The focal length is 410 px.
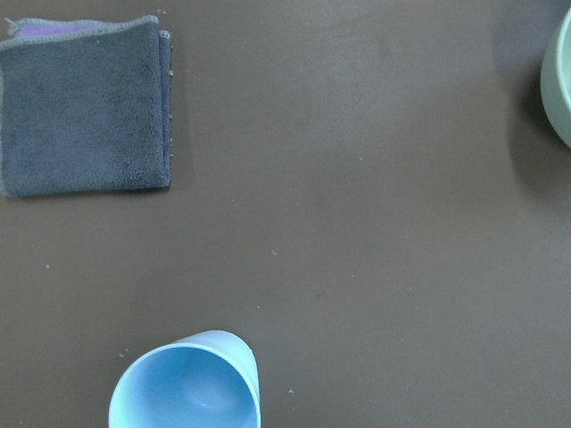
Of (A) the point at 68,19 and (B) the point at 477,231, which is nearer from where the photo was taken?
(B) the point at 477,231

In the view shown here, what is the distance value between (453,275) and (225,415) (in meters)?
0.185

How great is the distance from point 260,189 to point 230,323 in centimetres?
9.8

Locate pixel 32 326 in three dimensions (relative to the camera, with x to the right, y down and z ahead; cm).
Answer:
(-18.4, 8.3, 29.7)

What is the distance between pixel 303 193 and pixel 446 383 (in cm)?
16.5

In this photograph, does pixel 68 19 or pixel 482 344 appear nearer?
pixel 482 344

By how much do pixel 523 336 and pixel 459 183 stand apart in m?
0.115

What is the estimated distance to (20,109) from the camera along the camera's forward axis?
30.0 centimetres

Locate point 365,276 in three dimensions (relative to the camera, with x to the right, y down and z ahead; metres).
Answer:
(0.056, 0.045, 0.292)

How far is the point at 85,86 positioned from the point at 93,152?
0.161 feet

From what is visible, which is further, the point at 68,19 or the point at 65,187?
the point at 68,19

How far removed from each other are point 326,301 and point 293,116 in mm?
136

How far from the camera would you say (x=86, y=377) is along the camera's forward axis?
0.294 m

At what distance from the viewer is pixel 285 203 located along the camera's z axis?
0.298m

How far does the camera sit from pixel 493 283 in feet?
0.945

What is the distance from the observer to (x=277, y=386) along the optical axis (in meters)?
0.288

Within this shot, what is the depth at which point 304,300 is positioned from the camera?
0.292 m

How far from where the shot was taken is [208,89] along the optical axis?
12.05 inches

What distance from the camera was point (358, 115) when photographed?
30.1 centimetres

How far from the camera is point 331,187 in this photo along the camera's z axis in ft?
0.976

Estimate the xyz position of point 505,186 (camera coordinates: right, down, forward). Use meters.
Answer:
(0.155, -0.018, 0.293)
